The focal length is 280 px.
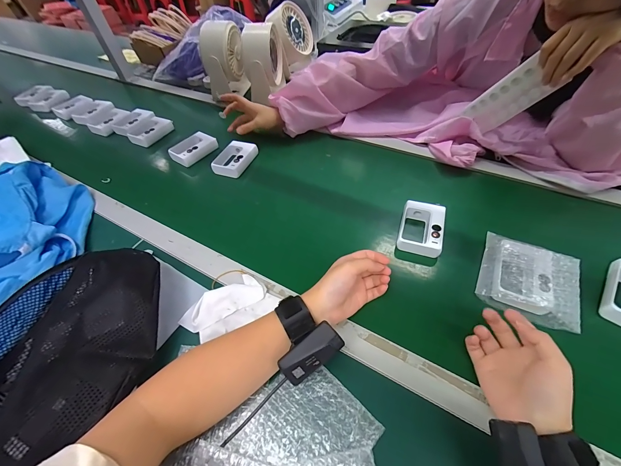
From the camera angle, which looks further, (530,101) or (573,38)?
(530,101)

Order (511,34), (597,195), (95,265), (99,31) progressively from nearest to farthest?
(95,265) → (597,195) → (511,34) → (99,31)

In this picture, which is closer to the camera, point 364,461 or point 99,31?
point 364,461

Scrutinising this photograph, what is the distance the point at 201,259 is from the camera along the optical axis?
1.495 feet

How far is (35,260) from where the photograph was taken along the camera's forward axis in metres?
0.410

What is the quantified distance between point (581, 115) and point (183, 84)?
0.984 m

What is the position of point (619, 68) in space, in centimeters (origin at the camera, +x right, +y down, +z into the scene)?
(44.6, -23.7, 40.1)

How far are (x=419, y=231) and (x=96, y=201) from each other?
61.9cm

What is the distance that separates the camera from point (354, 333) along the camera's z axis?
14.26 inches

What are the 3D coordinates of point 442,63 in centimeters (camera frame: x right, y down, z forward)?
(30.2, -38.8, 63.4)

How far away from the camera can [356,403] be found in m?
0.309

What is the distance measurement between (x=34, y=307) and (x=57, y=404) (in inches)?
4.83

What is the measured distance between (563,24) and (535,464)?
1.881 feet

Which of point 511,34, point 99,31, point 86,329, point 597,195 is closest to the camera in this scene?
point 86,329

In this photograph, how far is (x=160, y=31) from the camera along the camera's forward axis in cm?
90.8

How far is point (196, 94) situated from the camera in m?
0.908

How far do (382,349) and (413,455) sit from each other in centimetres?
10.7

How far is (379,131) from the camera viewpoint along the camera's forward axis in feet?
2.063

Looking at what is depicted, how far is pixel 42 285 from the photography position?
0.336m

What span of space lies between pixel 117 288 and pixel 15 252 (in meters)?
0.193

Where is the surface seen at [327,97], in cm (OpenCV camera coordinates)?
(3.9, -31.0, 63.4)

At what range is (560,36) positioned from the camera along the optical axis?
414 mm

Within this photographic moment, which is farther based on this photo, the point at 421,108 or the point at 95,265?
the point at 421,108
